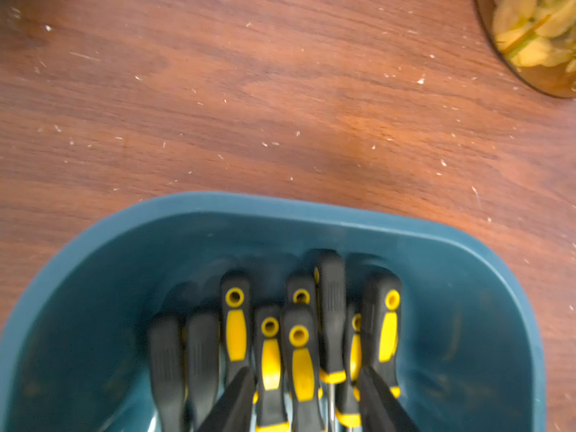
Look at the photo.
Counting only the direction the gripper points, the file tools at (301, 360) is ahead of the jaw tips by 1.2cm.
